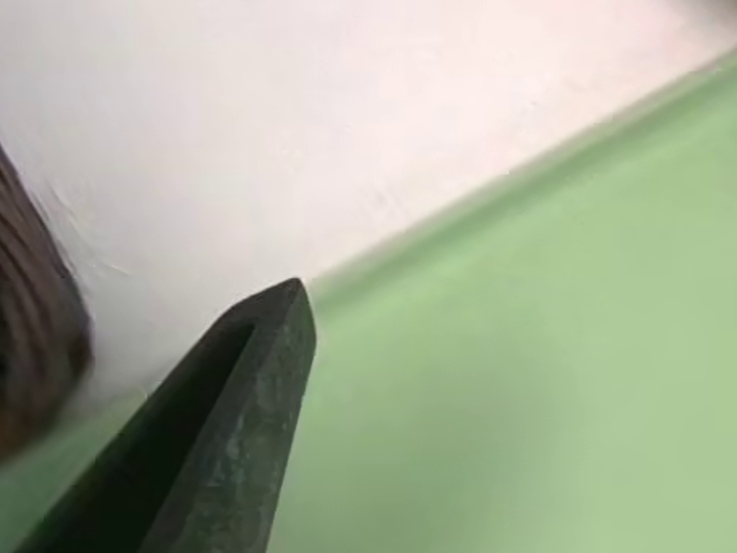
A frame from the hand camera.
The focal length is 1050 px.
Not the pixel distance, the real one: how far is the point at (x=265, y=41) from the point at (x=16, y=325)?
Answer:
15.2 cm.
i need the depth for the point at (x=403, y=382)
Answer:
29.8 cm.
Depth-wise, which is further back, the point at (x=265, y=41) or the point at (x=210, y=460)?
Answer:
The point at (x=265, y=41).
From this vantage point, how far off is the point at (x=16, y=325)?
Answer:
21.6 cm.
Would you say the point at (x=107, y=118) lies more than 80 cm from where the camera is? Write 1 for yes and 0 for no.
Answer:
0
